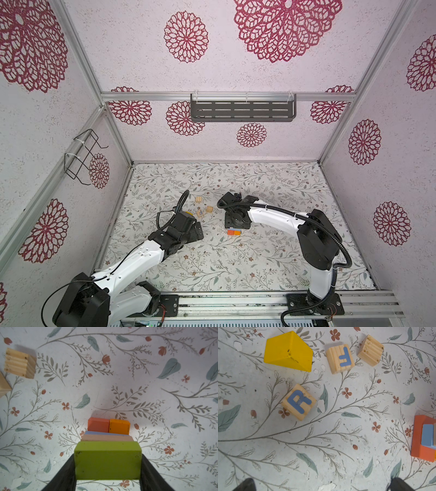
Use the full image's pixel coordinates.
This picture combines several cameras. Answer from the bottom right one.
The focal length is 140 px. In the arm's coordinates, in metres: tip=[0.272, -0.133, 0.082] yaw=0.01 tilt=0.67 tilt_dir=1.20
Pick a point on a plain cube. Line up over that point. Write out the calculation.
Plain cube: at (371, 350)
Going straight down, the gripper lands at: (304, 461)
Error right in the picture ≈ 0.090 m
Error up in the picture ≈ 0.137 m
Picture right, in the arm's axes = (cos(yaw), sin(yaw)) = (cos(0.01), sin(0.01)) = (1.000, 0.010)
Picture up, in the arm's axes = (-sin(yaw), cos(yaw)) = (-0.010, 1.000)
Move = error right × picture right + error up × picture up = 0.090 × (1.000, 0.010) + 0.137 × (-0.010, 1.000) = (0.089, 0.138) m
Goal = tip + move = (0.272, -0.133) + (0.089, 0.138) = (0.361, 0.005) m
Distance to move = √(0.089² + 0.138²) = 0.164 m
Already lined up (within 0.02 m)? 0.164 ≥ 0.02, so no
